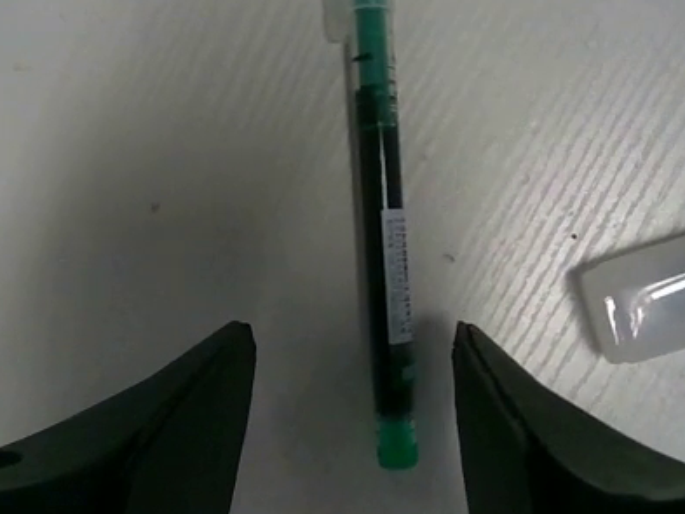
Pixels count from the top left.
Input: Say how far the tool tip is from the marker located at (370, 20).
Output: Looks like 7.0 cm.
